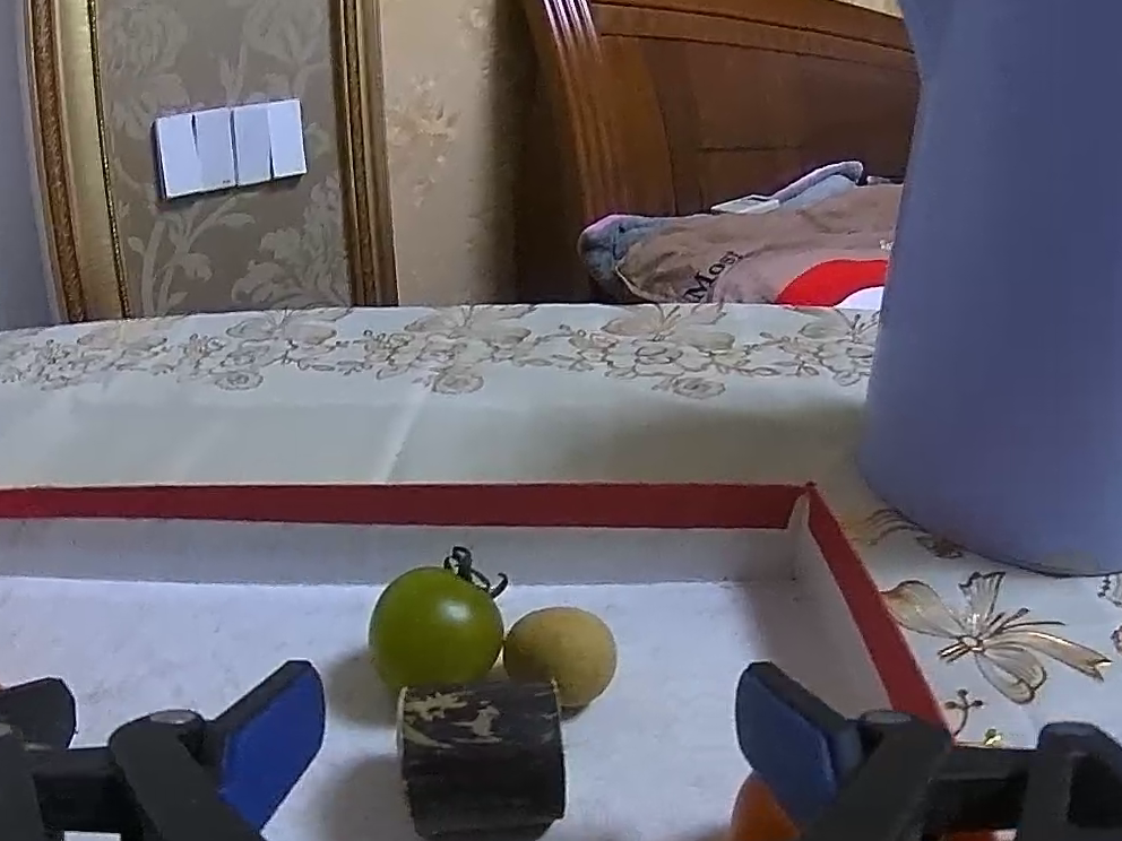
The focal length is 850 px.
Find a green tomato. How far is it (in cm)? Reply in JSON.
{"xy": [436, 626], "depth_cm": 20.6}
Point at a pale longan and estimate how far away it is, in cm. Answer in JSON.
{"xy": [560, 655], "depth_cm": 20.9}
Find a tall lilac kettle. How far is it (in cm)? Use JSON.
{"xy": [1075, 262], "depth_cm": 23.4}
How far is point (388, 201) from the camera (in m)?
1.013
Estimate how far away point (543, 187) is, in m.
1.137
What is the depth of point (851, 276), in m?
0.964
